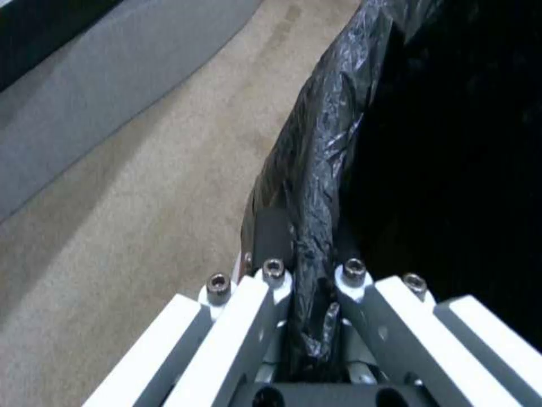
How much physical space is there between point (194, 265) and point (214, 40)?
1.557 feet

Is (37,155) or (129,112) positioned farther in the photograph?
(129,112)

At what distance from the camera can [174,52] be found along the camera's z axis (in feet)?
2.054

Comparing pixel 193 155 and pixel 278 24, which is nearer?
pixel 193 155

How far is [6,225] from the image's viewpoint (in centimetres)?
46.7

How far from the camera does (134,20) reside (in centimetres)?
50.8

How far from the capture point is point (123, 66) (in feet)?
1.746

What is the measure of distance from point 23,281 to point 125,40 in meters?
0.352

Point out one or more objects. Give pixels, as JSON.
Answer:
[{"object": "trash bin", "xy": [332, 147]}]

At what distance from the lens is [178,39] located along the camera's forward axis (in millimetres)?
618

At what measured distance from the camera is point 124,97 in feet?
1.849

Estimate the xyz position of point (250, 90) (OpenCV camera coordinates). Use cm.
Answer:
(-5.4, -22.4, 72.4)

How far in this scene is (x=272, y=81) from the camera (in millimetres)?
754

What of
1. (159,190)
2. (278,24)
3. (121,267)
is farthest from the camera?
(278,24)

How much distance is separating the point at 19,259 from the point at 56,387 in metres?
0.180

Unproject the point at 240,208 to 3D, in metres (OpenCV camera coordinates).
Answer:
(-0.062, 0.007, 0.558)

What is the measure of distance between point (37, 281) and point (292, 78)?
0.654m

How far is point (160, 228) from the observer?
1.678 ft
